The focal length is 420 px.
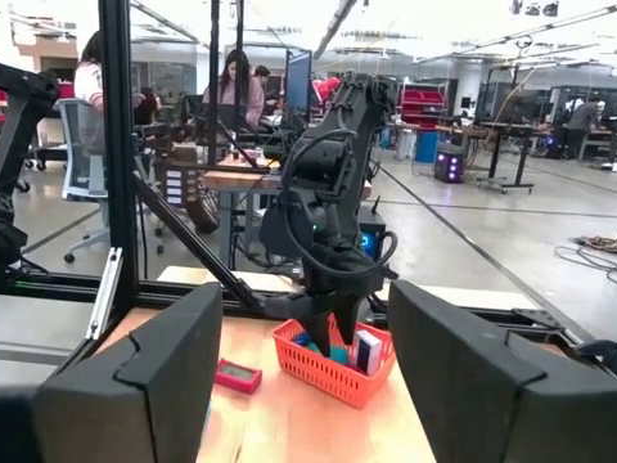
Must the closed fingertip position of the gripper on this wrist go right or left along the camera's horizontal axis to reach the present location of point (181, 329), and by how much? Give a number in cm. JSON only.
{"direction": "left", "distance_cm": 2.3}

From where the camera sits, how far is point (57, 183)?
4.751 metres

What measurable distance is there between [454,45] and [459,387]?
19.904 ft

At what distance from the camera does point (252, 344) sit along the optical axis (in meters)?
0.628

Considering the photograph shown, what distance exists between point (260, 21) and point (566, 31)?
3.638m

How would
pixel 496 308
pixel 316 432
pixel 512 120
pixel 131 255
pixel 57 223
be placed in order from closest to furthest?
pixel 316 432 → pixel 131 255 → pixel 496 308 → pixel 57 223 → pixel 512 120

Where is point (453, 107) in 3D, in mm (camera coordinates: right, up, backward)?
(1952, 1694, -5867)

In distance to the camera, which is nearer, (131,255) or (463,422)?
(463,422)

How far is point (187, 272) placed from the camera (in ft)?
2.818

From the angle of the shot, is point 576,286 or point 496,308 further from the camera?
point 576,286

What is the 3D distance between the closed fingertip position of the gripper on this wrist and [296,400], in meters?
0.456

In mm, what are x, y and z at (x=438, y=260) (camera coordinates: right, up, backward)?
(1029, -229, -3440)

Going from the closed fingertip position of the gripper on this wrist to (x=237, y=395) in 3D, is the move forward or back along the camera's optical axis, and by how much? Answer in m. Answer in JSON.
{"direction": "forward", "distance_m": 0.410}

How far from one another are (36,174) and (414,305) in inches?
233.40

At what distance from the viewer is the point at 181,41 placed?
4790 mm

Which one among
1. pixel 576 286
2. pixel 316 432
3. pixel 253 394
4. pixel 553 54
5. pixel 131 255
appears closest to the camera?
pixel 316 432

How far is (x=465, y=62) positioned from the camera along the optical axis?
5606 mm

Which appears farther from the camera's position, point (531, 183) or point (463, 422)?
point (531, 183)

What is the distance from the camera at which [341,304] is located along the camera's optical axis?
51.3cm

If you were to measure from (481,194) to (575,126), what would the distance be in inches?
60.93

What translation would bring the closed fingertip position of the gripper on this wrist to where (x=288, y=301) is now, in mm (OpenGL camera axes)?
(-25, -66, -390)

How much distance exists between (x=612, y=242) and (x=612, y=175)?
2.379m

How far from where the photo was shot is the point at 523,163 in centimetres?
602.8

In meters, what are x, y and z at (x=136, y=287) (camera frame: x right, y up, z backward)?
(-0.299, -0.097, -0.701)

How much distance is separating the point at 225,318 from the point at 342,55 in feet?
17.368

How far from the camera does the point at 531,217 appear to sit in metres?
4.792

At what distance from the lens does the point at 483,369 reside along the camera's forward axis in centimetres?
7.0
